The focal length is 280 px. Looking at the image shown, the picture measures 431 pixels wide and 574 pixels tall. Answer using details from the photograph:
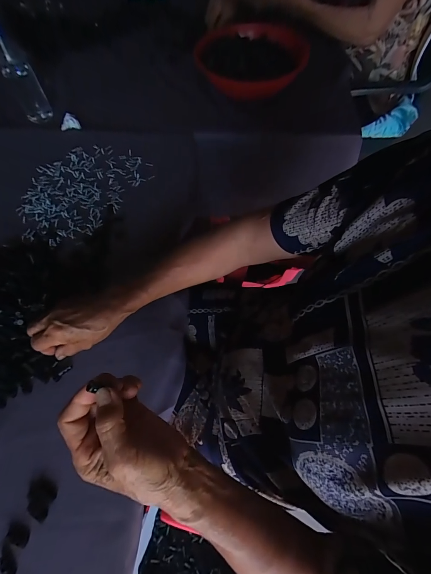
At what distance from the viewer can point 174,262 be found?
388mm

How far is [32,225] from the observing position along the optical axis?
19.84 inches

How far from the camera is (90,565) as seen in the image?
29.8 centimetres

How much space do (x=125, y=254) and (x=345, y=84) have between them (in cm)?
76.6

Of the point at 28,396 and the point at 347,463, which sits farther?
the point at 28,396

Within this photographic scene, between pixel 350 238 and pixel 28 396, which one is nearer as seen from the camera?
pixel 350 238

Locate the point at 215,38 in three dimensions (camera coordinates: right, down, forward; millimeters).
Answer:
(0, -571, 660)

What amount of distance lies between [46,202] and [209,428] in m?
0.498

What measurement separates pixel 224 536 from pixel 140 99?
0.938 metres

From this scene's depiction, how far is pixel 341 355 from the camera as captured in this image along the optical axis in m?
0.258

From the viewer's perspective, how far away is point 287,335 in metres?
0.359

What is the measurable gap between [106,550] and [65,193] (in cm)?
55.0

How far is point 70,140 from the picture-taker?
610mm

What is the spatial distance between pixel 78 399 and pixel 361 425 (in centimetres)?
22.8

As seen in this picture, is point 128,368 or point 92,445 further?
point 128,368

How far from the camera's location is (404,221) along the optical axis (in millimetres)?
237

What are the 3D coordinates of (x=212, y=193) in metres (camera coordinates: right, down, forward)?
(-0.006, -0.207, 0.630)

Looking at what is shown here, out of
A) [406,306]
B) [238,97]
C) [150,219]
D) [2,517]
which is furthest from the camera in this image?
[238,97]

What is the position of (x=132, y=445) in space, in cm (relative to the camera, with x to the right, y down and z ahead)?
(-6.2, 11.7, 20.6)

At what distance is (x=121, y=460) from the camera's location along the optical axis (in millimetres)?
196

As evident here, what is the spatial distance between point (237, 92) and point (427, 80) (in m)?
0.506

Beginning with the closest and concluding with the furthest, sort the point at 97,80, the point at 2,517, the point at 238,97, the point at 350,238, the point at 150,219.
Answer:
the point at 350,238 < the point at 2,517 < the point at 150,219 < the point at 238,97 < the point at 97,80

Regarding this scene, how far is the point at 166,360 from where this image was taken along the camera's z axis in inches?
16.85
